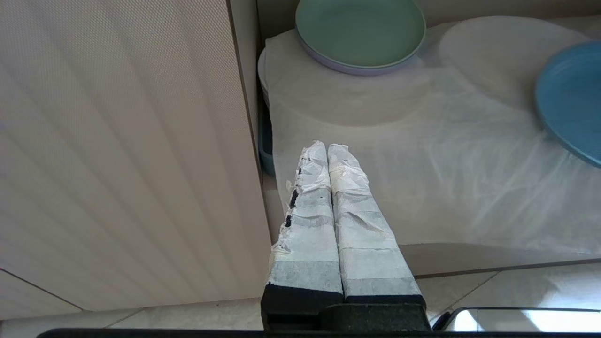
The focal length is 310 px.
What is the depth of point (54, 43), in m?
0.207
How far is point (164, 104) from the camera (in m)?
0.249
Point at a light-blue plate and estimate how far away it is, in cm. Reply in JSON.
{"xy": [568, 83], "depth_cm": 42.7}
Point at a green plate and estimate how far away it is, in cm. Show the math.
Pixel: (366, 33)
Endpoints: (299, 34), (424, 34)
Span in the image = 424 − 299 = 125 px
Real span ≈ 18.9 cm
Depth = focal length × real span / span in the image = 310 × 18.9 / 125 = 46.9 cm
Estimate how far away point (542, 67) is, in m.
0.451
